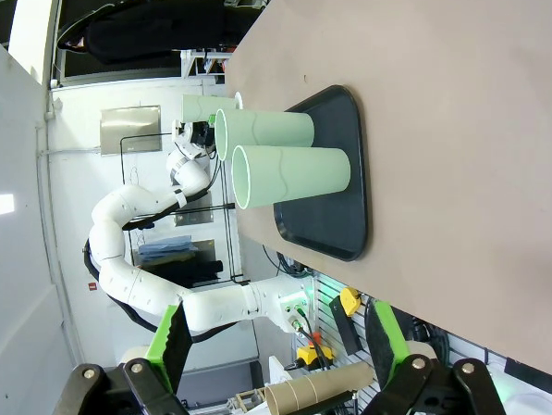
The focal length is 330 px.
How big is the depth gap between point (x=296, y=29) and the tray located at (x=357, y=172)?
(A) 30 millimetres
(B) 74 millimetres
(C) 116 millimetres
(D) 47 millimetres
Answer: (C) 116 millimetres
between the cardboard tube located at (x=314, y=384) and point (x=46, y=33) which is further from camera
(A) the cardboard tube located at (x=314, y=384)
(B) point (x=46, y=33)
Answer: (B) point (x=46, y=33)
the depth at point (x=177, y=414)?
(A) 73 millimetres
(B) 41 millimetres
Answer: (A) 73 millimetres
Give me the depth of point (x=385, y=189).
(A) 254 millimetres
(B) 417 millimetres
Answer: (B) 417 millimetres
